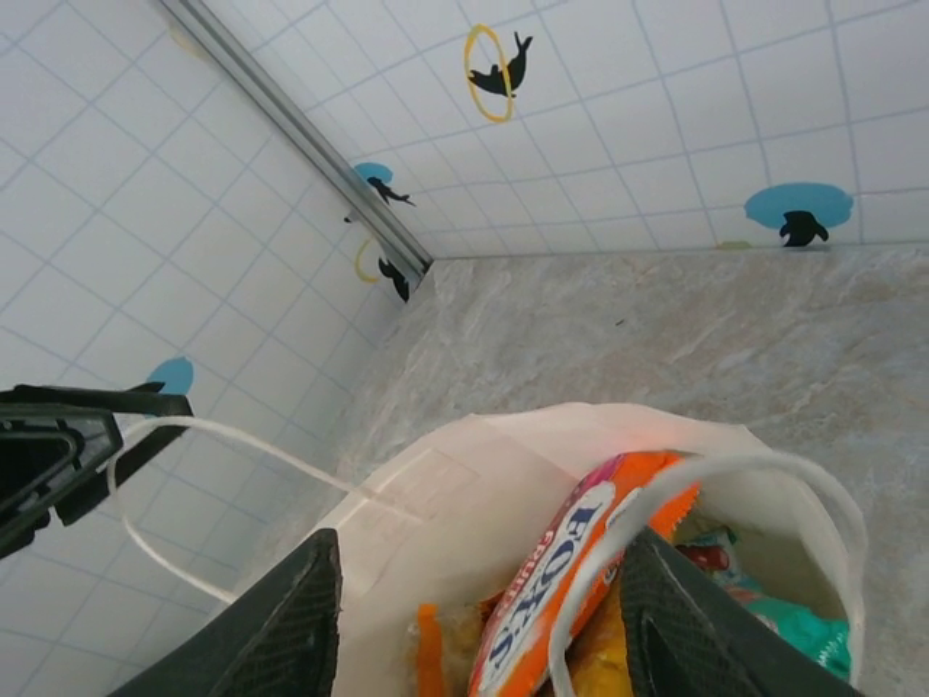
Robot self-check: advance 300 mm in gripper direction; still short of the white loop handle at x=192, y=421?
Nope
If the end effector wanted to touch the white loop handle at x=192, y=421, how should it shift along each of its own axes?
It's 5.1 in left, 2.7 in down and 5.6 in forward.
